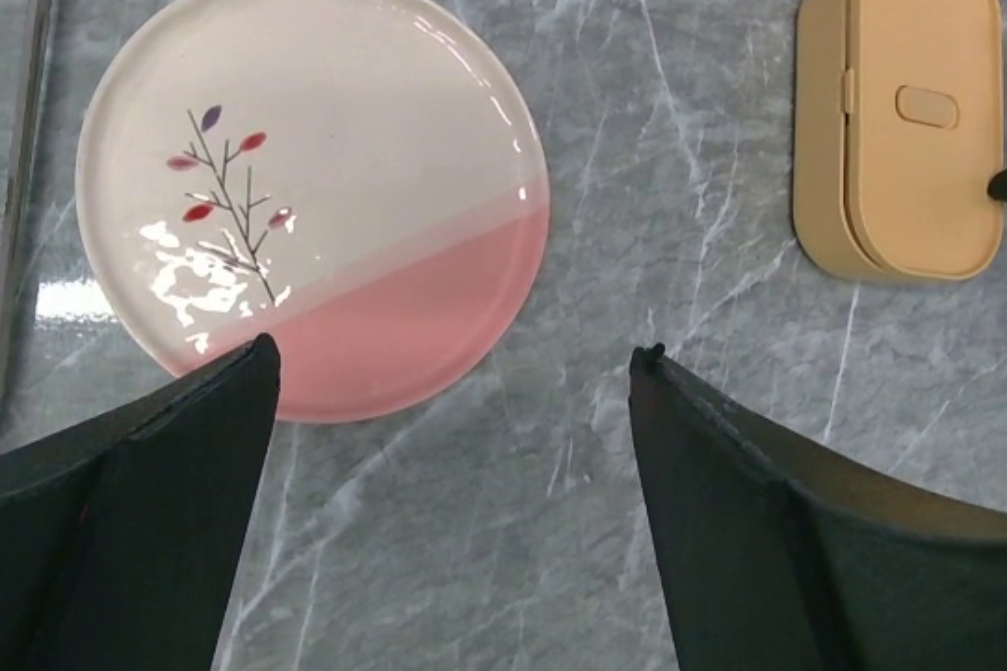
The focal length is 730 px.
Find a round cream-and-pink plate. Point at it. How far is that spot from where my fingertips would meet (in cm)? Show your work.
Where the fingertips would meet: pixel (451, 360), depth ≈ 14.9 cm
Round cream-and-pink plate: pixel (311, 158), depth ≈ 33.4 cm
Ahead = object depth - fingertip depth = 33.4 - 14.9 = 18.5 cm
Right of the fingertips ≈ -7.2 cm
Down from the fingertips ≈ -7.1 cm
Straight-line distance = √(ahead² + right² + down²) = √(18.5² + (-7.2)² + (-7.1)²) = 21.1 cm
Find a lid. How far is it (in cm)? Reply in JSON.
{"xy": [922, 19], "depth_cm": 39.5}
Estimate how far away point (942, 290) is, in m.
0.450
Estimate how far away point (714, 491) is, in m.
0.097
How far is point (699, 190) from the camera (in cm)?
40.3
